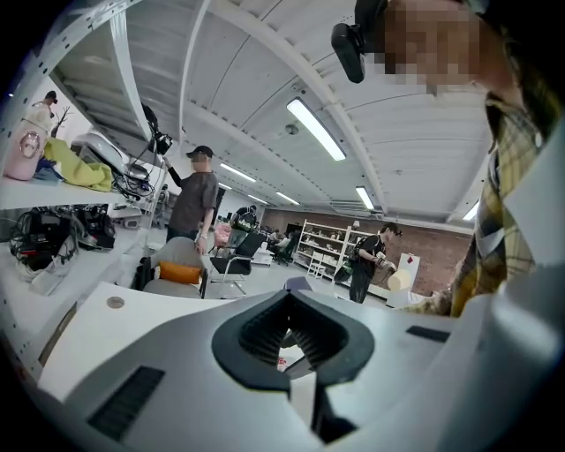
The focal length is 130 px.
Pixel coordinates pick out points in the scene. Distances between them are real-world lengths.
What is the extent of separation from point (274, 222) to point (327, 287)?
3.429 m

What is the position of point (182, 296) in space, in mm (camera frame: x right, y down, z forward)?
(-770, 542, 795)

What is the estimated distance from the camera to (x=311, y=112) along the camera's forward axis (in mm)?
1298

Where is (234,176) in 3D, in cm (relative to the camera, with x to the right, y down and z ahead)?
(-204.6, -199.8, 512.1)

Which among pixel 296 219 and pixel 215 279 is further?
pixel 296 219

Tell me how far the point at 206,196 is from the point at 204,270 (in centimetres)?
67.4

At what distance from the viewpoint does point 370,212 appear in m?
3.965

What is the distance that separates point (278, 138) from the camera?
7.991 feet

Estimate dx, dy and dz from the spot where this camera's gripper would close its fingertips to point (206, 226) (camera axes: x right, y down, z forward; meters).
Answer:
(-0.739, -0.037, 1.038)

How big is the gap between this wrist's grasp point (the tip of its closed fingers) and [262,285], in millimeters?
2732

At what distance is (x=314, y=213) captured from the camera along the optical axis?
519.1 cm

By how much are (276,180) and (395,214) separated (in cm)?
421.3

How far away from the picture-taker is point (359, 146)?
1.769 meters

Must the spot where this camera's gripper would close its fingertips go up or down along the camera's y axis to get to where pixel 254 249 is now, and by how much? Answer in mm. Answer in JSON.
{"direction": "down", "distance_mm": 310}

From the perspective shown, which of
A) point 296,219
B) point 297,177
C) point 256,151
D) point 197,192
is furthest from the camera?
point 296,219

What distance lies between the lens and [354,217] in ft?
14.444

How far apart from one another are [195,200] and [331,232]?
14.430 ft

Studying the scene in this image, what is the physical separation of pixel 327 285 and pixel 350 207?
269.7 cm

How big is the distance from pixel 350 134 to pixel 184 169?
539.0 centimetres

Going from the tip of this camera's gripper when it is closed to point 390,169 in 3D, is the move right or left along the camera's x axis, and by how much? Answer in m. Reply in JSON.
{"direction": "right", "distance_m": 2.078}

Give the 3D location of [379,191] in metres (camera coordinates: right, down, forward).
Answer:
(2.310, -0.819, 2.812)

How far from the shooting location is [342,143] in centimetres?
201.5

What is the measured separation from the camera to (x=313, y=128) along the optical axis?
4.993ft

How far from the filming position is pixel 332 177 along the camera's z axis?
3.267m

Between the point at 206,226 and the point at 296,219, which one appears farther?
the point at 296,219

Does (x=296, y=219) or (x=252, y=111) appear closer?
(x=252, y=111)

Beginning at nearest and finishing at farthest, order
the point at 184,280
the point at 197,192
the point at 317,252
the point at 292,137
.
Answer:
the point at 184,280 → the point at 197,192 → the point at 292,137 → the point at 317,252
